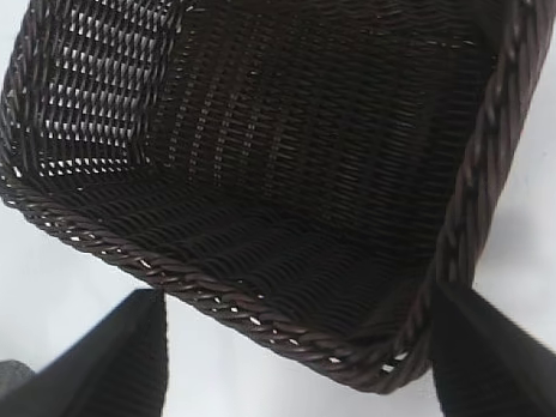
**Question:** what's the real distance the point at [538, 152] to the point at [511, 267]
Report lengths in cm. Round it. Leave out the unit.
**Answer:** 6

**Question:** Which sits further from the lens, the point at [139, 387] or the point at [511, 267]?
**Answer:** point at [511, 267]

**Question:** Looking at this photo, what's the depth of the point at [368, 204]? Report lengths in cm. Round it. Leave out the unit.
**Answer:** 35

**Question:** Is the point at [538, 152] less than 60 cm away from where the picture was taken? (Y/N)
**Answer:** Y

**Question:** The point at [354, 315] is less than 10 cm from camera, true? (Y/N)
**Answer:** N

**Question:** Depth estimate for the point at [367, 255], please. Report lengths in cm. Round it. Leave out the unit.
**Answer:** 34

